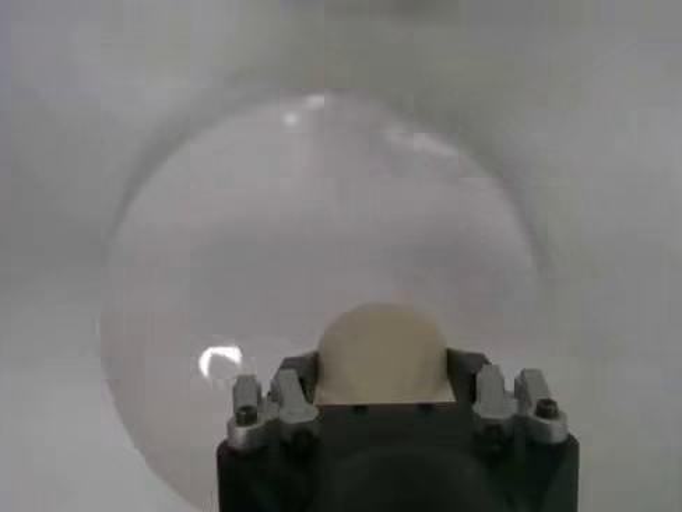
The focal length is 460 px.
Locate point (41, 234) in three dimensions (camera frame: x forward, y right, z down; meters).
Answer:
(0.351, -0.219, -0.016)

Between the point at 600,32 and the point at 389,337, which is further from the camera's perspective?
the point at 600,32

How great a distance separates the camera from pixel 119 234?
325 mm

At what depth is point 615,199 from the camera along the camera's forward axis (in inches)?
13.97

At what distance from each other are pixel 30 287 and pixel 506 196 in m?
0.36

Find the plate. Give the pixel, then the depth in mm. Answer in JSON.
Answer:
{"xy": [203, 237], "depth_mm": 337}

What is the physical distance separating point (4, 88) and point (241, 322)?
24.3 cm

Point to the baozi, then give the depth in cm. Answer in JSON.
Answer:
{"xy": [382, 351], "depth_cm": 23.2}

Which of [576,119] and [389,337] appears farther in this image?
[576,119]

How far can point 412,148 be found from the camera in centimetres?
33.4

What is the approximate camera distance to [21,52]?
35.4cm

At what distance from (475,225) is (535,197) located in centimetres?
6.0

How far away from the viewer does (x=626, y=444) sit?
35.0 cm

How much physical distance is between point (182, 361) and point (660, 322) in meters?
0.37

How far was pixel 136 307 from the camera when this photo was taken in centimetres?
33.1

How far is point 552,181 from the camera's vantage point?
1.165 ft

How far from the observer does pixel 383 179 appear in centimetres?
34.1

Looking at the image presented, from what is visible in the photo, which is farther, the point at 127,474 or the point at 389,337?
the point at 127,474

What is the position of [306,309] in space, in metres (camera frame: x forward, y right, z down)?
(0.346, -0.025, 0.040)
